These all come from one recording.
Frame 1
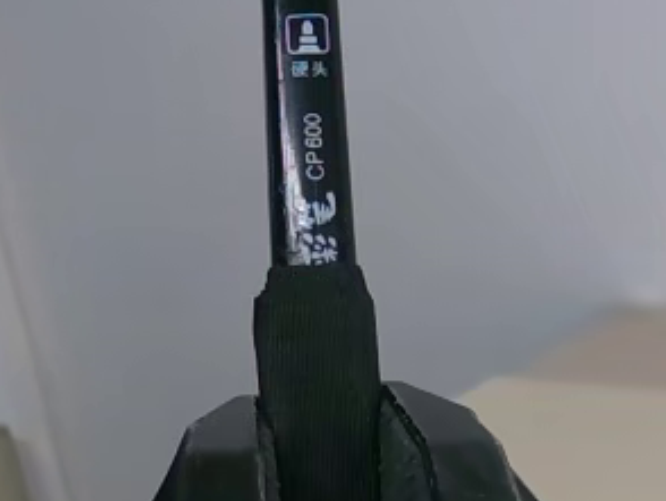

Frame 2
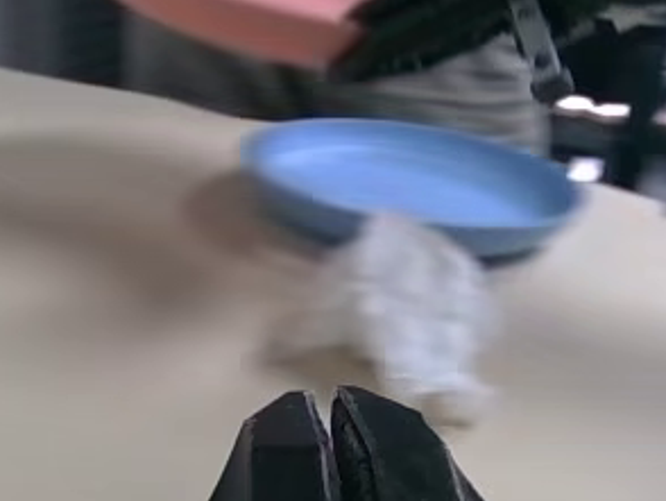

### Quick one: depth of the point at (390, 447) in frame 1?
86 millimetres

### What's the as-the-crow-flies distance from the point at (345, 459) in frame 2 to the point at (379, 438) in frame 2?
3 millimetres

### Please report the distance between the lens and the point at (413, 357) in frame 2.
299 millimetres

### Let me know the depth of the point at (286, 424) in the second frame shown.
83 millimetres

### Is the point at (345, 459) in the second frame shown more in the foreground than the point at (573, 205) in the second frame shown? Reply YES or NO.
YES

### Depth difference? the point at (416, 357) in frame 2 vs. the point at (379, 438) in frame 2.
220 millimetres

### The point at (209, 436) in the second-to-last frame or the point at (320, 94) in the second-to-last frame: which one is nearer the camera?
The point at (209, 436) in the second-to-last frame

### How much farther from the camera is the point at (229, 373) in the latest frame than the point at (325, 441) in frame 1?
229 millimetres

